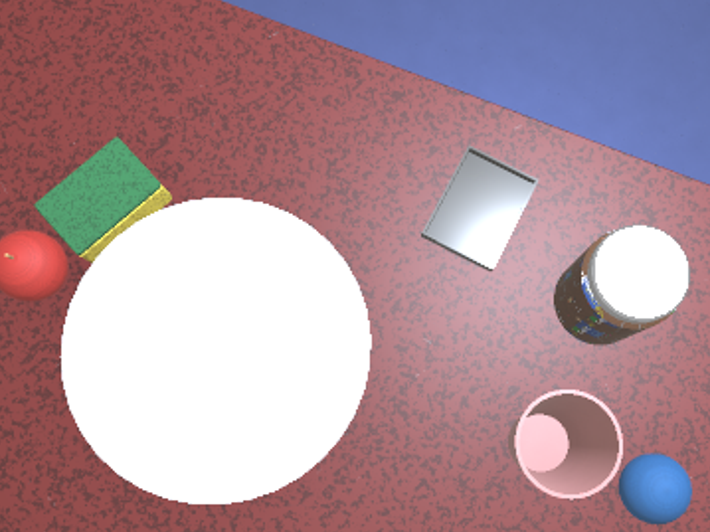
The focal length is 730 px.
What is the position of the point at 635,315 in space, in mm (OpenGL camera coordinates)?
(203, -36, -516)

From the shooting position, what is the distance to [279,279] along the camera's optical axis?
2.144 feet

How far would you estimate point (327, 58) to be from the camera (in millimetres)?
706

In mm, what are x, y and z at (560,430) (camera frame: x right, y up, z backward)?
(177, -141, -611)

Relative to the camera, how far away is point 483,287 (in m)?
0.648

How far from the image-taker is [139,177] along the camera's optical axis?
64.5 cm

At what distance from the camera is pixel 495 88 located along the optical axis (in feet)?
5.117

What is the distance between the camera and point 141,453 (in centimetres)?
61.5

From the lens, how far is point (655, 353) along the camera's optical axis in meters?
0.626

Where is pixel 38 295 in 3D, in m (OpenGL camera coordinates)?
(-0.264, -0.026, -0.631)

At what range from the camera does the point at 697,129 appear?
1517 millimetres

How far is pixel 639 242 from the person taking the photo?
1.732ft
